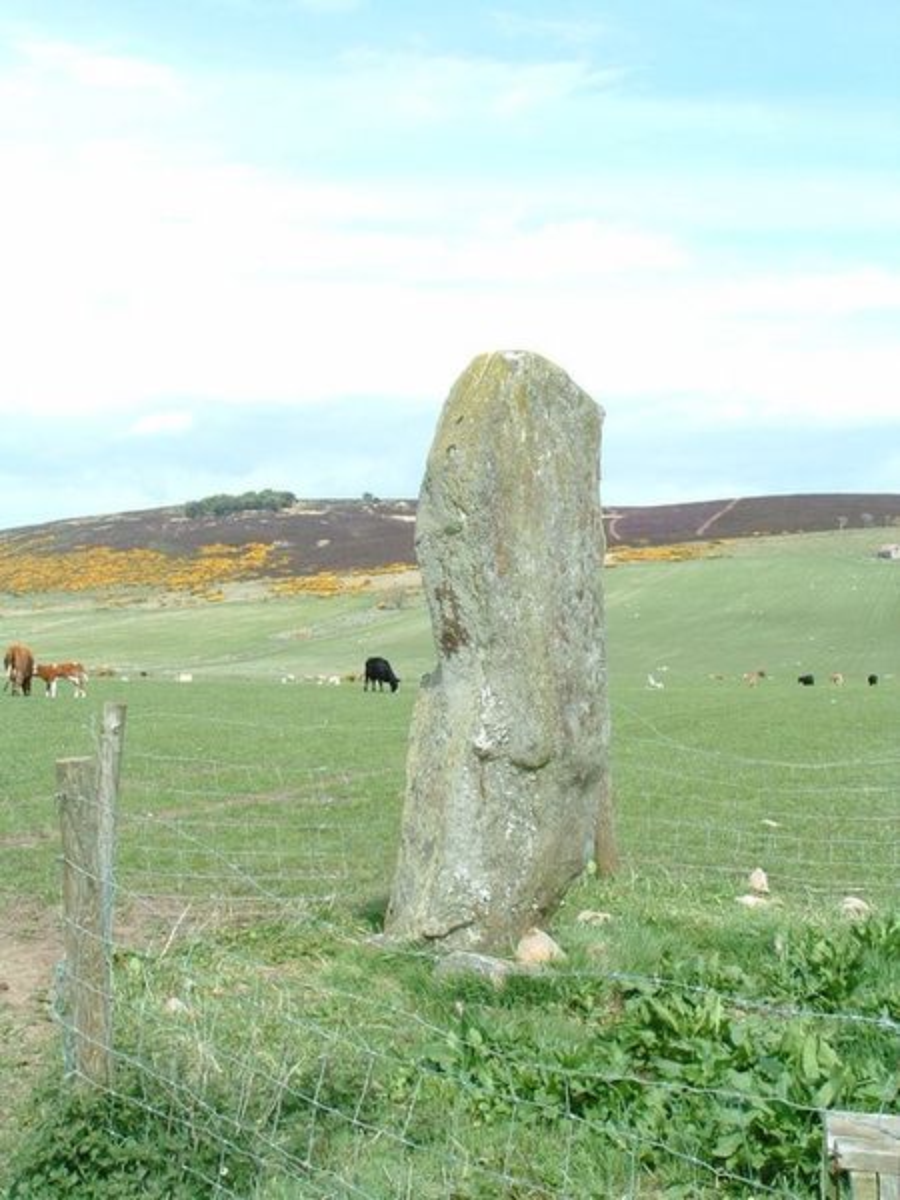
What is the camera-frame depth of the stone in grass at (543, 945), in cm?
938.3
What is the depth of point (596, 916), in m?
10.297
